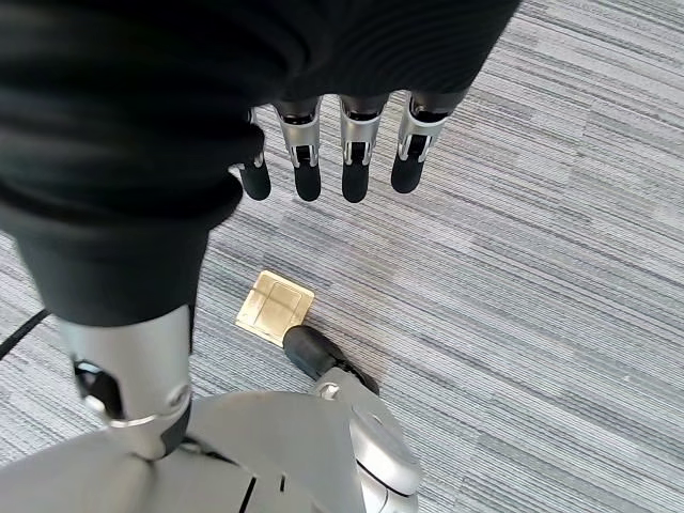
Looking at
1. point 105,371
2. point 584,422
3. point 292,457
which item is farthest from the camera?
point 584,422

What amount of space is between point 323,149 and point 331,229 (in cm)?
15.0

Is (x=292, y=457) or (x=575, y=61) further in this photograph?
(x=575, y=61)

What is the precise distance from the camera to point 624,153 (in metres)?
0.589

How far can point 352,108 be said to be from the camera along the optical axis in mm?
137

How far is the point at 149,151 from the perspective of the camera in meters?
0.048

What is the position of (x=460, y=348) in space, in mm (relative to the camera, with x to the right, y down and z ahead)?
(219, 125, 551)

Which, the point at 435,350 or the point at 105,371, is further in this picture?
the point at 435,350

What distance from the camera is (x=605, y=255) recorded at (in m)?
0.566

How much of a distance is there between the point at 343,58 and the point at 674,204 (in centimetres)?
78.5

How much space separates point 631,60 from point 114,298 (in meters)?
0.906

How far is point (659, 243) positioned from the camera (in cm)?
56.5

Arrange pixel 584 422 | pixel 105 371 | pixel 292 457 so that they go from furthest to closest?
pixel 584 422, pixel 292 457, pixel 105 371

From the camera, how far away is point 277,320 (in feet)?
1.860

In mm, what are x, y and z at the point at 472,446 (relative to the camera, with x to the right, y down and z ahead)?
(230, 272, 527)

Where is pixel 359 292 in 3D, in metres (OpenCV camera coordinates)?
(0.058, 0.034, 0.572)

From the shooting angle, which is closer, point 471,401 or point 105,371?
point 105,371

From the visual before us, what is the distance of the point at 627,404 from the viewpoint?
0.525 meters

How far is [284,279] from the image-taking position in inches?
22.77

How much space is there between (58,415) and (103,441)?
63.9cm

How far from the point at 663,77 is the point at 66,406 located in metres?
1.201

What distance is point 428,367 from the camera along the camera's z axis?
1.799ft

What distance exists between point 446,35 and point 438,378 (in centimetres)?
54.9
